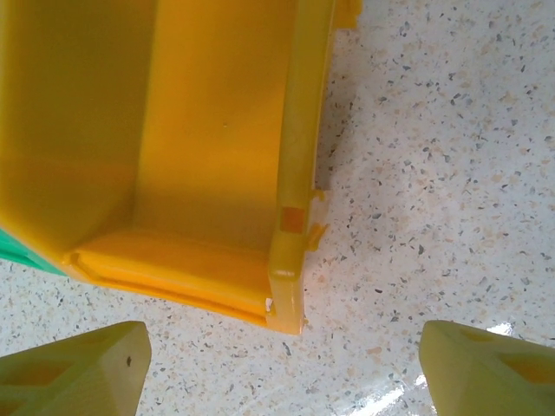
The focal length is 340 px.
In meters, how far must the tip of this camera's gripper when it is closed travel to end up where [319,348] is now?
0.092

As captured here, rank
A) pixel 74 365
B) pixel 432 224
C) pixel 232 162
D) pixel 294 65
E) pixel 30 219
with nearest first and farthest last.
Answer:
pixel 74 365 → pixel 294 65 → pixel 30 219 → pixel 432 224 → pixel 232 162

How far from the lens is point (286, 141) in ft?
0.328

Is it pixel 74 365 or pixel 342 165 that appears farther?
pixel 342 165

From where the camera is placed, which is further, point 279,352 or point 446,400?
point 279,352

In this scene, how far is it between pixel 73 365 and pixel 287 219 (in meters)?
0.063

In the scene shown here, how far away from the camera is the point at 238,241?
0.181m

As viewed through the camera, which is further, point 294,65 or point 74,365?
point 294,65

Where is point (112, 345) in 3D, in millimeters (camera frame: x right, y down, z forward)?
(-37, 30, 75)

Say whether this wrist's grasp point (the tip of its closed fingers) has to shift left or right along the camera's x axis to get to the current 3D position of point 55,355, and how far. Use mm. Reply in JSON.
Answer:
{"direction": "left", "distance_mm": 48}

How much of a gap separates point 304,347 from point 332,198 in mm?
79

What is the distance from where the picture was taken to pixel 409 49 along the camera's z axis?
15.5 cm

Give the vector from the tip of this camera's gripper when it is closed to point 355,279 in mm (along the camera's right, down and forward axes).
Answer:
(36, -1, 75)

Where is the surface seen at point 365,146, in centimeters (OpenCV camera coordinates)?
(4.2, -3.1, 16.3)

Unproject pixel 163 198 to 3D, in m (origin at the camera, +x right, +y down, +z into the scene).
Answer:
(-0.065, -0.007, 0.191)

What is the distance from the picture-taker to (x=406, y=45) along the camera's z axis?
6.10 inches

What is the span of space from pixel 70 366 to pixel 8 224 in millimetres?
92

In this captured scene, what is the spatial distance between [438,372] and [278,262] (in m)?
0.051

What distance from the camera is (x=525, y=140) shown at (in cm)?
14.5

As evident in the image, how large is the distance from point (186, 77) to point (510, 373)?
0.601 feet

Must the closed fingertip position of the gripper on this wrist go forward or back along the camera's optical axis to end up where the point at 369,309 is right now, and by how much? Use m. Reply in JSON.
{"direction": "forward", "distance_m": 0.075}

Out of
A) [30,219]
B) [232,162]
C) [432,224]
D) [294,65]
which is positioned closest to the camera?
[294,65]

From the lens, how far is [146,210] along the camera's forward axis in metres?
0.194

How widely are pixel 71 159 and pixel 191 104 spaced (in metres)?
0.065

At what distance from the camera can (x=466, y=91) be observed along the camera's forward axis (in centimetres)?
15.0

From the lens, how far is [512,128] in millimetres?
146

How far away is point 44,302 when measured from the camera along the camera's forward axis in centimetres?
22.2
